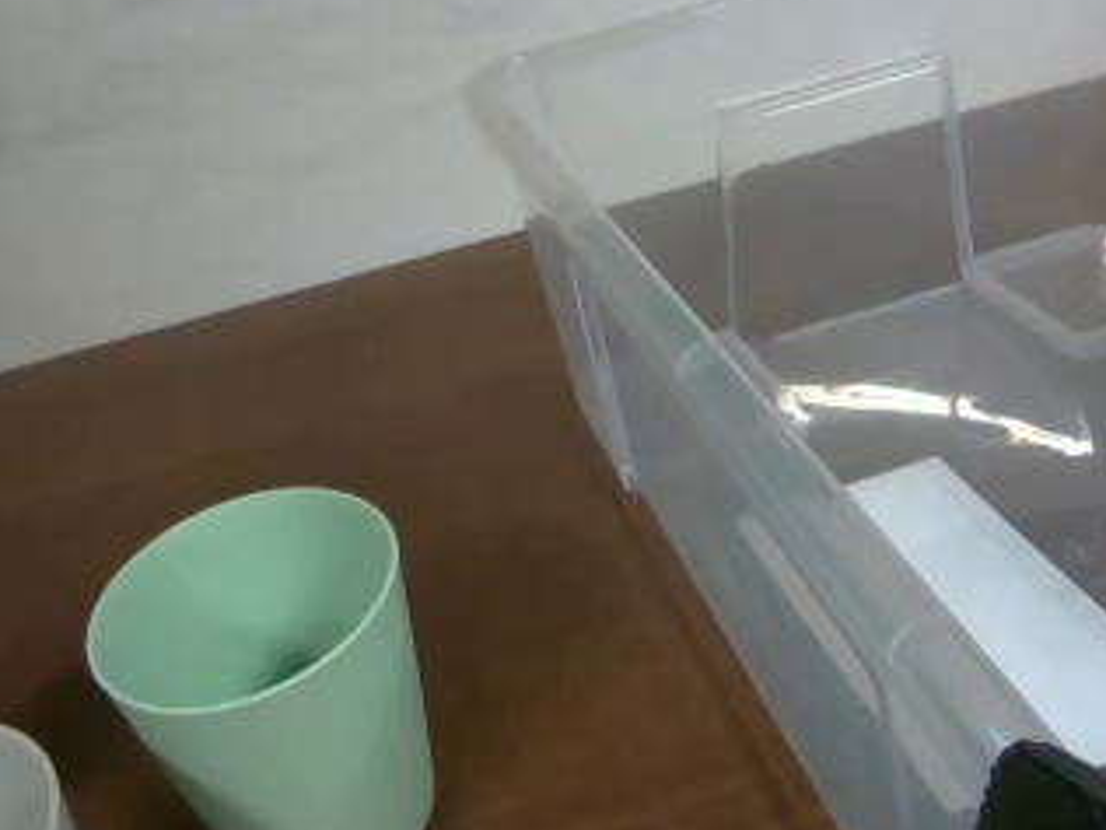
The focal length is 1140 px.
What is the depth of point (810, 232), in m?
0.45
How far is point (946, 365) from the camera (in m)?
0.43
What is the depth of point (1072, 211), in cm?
47.2
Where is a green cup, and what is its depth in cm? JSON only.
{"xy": [246, 632], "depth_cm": 31.5}
